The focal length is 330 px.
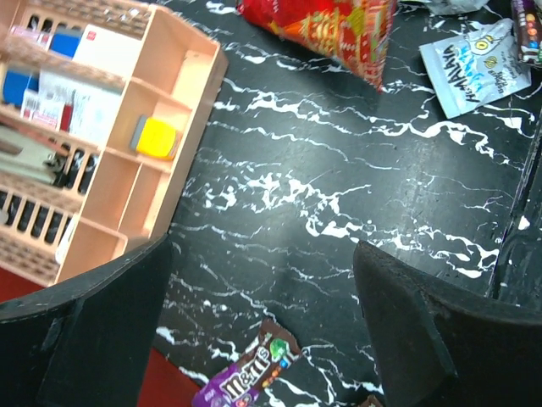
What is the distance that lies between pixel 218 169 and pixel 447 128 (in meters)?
0.278

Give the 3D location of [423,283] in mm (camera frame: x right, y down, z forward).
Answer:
(45, 22, 93)

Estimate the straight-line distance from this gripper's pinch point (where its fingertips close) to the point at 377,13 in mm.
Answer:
231

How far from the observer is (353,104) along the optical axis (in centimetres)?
40.3

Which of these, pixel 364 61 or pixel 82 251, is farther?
pixel 82 251

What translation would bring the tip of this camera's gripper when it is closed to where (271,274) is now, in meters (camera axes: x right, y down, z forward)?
(0.010, 0.065, 0.258)

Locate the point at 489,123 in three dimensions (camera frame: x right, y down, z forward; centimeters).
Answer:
(25.9, -9.5, 37.9)

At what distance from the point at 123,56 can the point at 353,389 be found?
48.9 cm

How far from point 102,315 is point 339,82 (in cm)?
39.1

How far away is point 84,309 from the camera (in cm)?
7.9

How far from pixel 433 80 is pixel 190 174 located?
1.024ft

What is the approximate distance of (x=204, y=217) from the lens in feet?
1.390

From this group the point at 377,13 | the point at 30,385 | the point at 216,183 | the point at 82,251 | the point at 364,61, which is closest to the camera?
the point at 30,385

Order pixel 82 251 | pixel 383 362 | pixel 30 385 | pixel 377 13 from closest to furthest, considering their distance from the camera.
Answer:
pixel 30 385 → pixel 383 362 → pixel 377 13 → pixel 82 251

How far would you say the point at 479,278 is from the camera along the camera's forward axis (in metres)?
0.372

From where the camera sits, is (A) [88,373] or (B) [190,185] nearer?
(A) [88,373]

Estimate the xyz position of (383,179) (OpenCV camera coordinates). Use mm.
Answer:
(140, -31, 393)

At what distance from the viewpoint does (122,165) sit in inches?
15.43

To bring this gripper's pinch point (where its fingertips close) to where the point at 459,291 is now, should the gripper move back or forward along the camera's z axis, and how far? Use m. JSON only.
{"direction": "back", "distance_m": 0.059}

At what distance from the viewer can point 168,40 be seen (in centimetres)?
39.1

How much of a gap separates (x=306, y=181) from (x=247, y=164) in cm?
7.7

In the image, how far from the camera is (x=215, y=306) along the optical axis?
1.363 feet

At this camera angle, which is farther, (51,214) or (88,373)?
(51,214)

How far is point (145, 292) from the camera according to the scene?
11.8cm

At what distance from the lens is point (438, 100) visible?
1.276 feet

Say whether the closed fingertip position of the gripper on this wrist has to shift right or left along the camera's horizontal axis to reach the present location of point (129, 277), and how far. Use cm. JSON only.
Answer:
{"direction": "left", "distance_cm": 4.1}

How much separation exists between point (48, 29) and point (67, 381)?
0.557 meters
